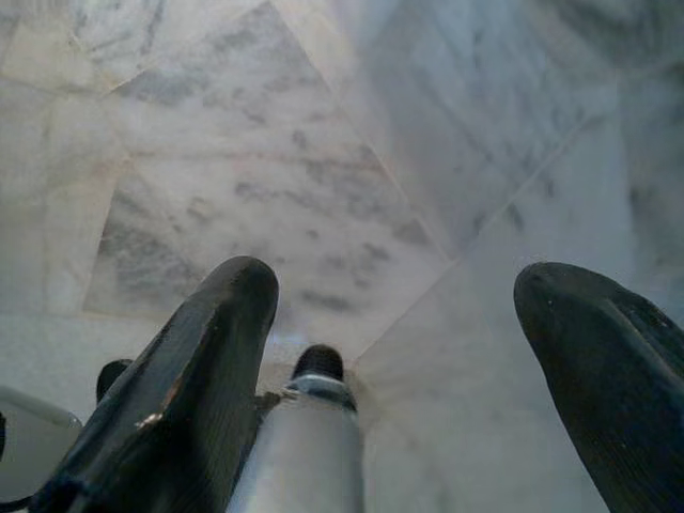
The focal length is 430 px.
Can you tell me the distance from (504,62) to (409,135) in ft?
0.637

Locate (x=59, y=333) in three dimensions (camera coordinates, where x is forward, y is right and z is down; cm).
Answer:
(62.8, -41.4, 11.9)

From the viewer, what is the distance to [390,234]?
2.140ft

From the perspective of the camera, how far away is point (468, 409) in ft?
2.096

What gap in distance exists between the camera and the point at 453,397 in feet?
2.096

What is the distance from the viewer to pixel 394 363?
63.9cm

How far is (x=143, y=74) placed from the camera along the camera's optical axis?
2.184 ft

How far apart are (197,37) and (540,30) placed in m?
0.542

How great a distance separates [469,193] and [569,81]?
0.801 ft

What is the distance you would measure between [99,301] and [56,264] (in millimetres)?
87

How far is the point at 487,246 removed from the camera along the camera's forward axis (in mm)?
655

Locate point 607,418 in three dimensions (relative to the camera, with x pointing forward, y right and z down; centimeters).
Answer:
(6.8, 4.2, 2.6)

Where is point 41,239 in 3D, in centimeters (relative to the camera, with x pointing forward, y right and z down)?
(64.1, -45.0, -1.9)

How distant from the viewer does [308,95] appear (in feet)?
2.184

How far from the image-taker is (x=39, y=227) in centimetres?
64.3

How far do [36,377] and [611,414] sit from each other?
751mm

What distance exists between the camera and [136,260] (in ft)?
2.103

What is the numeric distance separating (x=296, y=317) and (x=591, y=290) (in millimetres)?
580
